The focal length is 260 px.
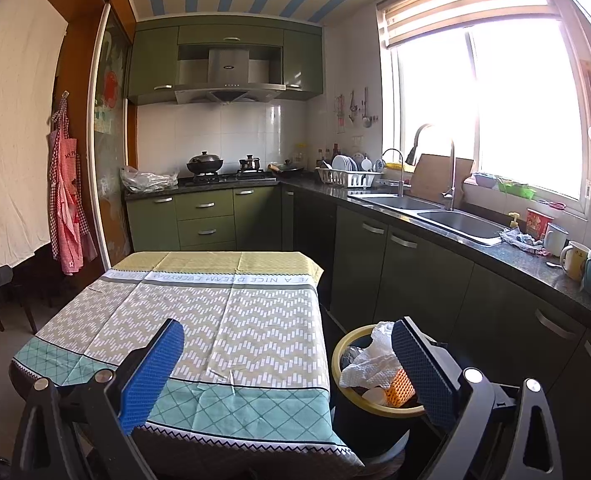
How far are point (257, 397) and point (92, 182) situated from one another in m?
1.42

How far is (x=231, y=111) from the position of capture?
7.293ft

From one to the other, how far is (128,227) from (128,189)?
33.1 centimetres

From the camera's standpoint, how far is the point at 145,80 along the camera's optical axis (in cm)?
154.2

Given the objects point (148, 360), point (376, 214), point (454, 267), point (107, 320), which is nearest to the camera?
point (148, 360)

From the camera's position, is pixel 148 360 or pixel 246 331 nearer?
pixel 148 360

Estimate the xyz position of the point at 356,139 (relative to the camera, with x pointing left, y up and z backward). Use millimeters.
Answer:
(-498, 811, -1920)

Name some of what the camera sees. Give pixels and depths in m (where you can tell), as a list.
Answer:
- yellow-rimmed trash bin [339, 350]: 0.430 m
- dish rack [347, 177]: 1.593 m
- double sink [449, 221]

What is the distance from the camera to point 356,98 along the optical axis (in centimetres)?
181.9

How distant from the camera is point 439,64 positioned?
45.94 inches

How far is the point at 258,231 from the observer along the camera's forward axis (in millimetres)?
2141

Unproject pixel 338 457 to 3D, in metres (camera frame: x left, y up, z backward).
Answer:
(-0.055, -0.251, -0.214)

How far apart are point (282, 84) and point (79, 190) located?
5.936ft

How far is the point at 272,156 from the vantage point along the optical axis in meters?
2.51

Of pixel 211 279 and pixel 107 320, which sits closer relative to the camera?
pixel 107 320

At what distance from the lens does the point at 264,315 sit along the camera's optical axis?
462 millimetres

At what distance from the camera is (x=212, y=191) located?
1.91 metres

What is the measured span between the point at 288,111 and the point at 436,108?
1.57m
